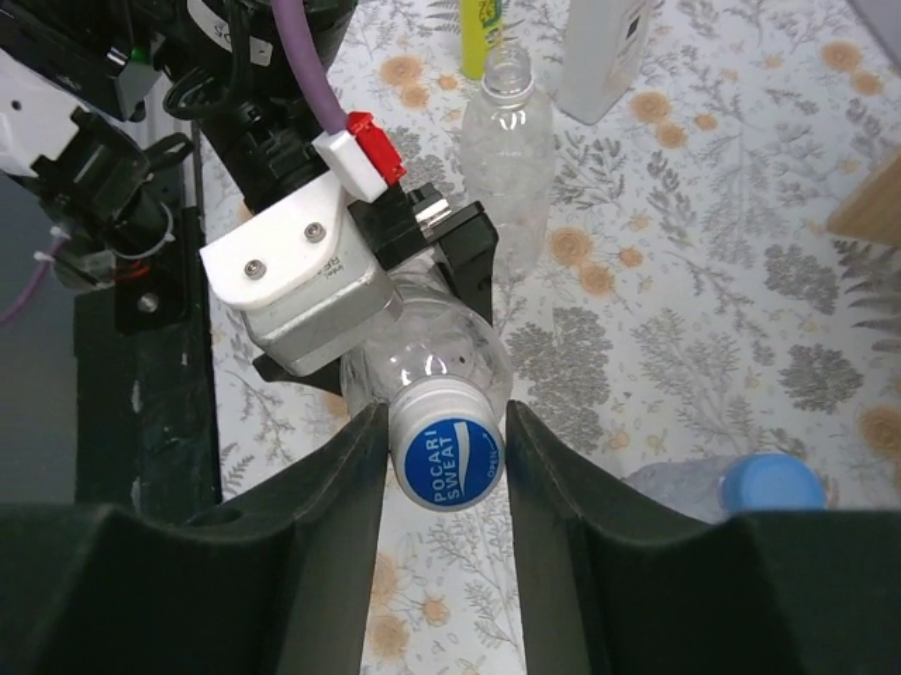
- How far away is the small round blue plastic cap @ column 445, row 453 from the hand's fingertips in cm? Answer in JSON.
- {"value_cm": 1.5}
